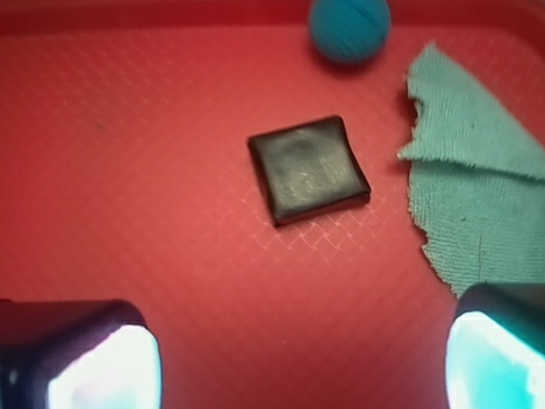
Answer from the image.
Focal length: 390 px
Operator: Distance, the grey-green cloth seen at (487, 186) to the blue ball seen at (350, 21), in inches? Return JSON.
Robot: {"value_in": 4.3}
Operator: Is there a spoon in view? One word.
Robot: No
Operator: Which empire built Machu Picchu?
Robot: The Inca Empire built Machu Picchu.
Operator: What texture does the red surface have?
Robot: A fine diamond crisscross pattern
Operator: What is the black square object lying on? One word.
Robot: Tray
